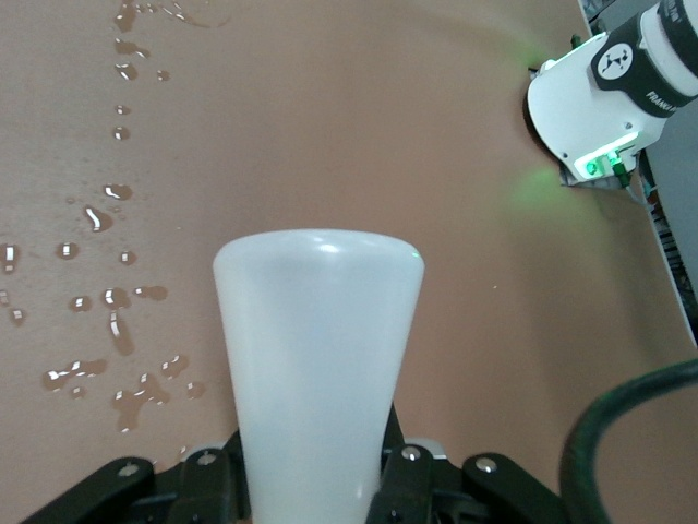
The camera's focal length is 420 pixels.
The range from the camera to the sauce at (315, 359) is 0.114 meters.
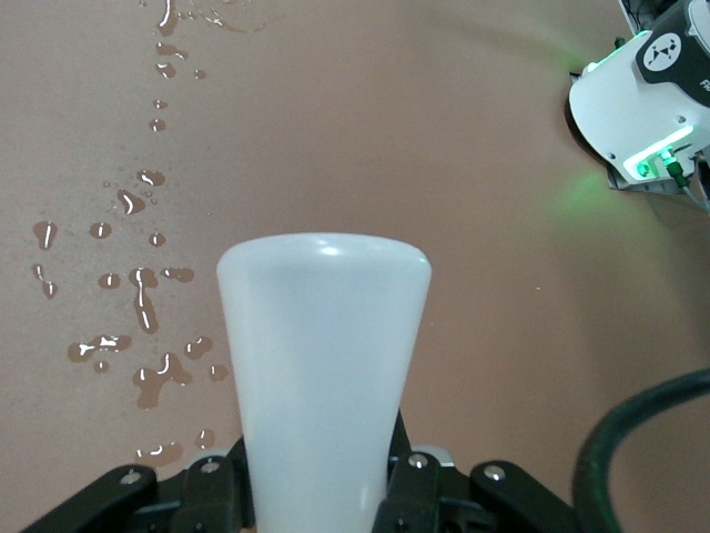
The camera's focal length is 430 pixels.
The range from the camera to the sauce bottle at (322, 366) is 0.114 meters.
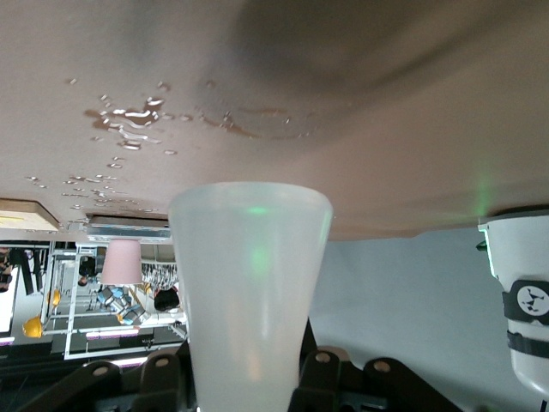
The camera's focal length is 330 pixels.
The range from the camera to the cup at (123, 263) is 0.619 meters.
